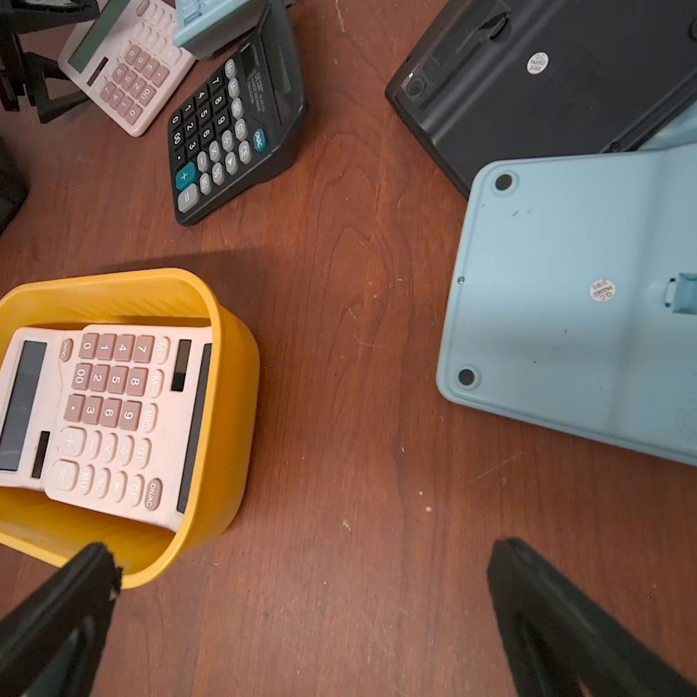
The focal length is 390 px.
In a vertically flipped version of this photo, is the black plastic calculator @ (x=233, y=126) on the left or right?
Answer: left
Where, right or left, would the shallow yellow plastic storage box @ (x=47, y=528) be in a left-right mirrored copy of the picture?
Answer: right
